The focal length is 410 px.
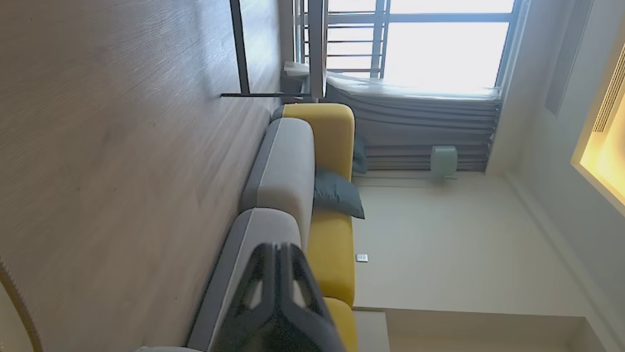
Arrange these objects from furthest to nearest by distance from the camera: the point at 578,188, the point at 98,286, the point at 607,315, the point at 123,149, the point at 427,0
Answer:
the point at 427,0, the point at 578,188, the point at 607,315, the point at 123,149, the point at 98,286

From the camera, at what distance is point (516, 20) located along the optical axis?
357.4 cm

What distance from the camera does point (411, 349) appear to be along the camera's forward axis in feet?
8.488

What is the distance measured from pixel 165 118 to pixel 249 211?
0.781 meters

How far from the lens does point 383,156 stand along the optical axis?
4.035 m

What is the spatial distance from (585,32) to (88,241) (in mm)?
3612

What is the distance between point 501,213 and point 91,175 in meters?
3.379

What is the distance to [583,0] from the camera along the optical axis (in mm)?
3186

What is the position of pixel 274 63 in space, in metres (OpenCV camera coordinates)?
(-0.290, -0.833, 3.043)

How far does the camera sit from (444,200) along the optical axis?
3674 mm

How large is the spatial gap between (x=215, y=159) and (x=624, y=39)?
2544mm

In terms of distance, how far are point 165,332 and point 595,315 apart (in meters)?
2.591

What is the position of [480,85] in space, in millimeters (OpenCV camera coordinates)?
(1566, -845, 3943)

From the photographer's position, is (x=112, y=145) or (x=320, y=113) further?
(x=320, y=113)

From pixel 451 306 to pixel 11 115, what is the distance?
2.568 m

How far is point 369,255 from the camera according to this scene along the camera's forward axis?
300.7 centimetres

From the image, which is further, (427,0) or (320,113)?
(427,0)

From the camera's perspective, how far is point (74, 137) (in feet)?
2.539

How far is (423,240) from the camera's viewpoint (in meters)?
3.160

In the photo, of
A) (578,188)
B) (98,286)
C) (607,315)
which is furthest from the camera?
(578,188)

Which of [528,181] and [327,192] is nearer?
[327,192]

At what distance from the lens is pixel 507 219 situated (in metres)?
3.425

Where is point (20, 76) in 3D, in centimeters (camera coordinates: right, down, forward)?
(-47.8, -16.4, 63.8)
